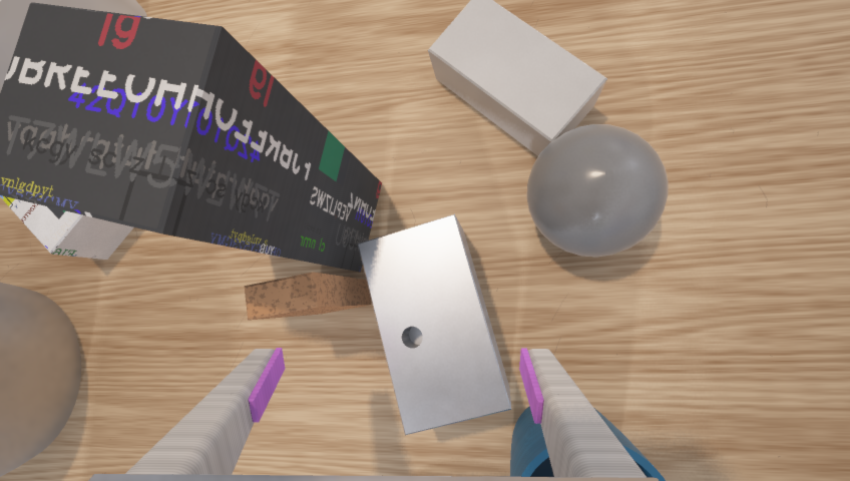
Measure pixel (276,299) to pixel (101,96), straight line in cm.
7.8 cm
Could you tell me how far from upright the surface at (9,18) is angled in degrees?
0°
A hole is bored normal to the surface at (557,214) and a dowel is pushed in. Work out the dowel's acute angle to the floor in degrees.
39°
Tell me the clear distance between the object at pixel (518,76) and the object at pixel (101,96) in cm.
5.7 cm
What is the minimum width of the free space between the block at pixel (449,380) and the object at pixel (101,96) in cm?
0.9 cm
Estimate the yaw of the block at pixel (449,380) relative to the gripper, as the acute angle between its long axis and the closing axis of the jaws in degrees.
75°
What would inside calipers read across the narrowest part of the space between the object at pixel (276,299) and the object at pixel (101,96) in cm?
0.4 cm
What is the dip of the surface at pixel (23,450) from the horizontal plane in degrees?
82°
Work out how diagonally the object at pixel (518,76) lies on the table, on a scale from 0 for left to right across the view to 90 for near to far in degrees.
42°
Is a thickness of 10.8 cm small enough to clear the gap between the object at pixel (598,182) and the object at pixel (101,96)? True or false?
false
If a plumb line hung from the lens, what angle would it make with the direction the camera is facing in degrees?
12°
